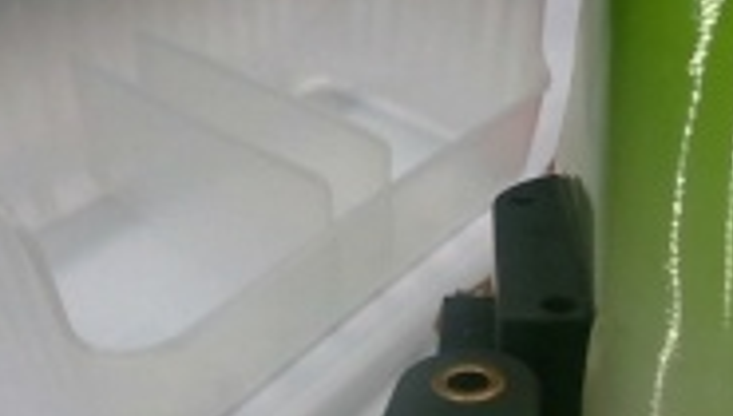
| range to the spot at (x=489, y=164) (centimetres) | 34.2 |
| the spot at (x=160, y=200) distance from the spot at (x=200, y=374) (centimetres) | 10.6 |
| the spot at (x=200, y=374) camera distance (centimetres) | 24.8 |
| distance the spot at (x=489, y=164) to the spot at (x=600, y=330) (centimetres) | 26.8 |
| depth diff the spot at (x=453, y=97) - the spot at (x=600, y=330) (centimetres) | 32.1 |
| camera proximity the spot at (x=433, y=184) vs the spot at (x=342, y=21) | spot at (x=433, y=184) |
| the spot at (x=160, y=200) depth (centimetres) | 33.7 |
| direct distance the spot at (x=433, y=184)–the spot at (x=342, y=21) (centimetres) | 14.1 |
